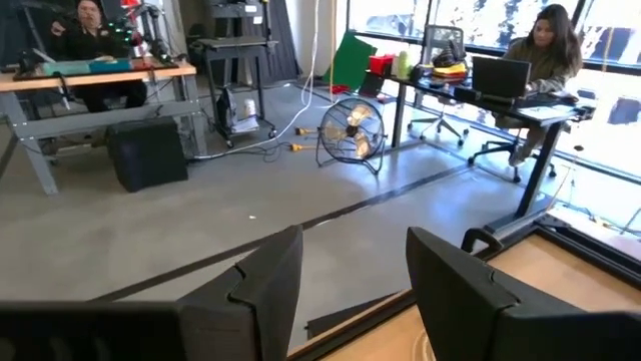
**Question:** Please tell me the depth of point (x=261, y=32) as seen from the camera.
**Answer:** It's roughly 3558 millimeters from the lens.

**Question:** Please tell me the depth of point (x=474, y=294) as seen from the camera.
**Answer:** It's roughly 66 millimeters from the lens.

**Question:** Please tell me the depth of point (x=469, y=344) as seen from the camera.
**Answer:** It's roughly 68 millimeters from the lens.

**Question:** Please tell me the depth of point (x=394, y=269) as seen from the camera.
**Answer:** It's roughly 1838 millimeters from the lens.

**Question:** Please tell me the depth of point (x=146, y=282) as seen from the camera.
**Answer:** It's roughly 1726 millimeters from the lens.

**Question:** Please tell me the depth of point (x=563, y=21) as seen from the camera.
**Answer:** It's roughly 2133 millimeters from the lens.

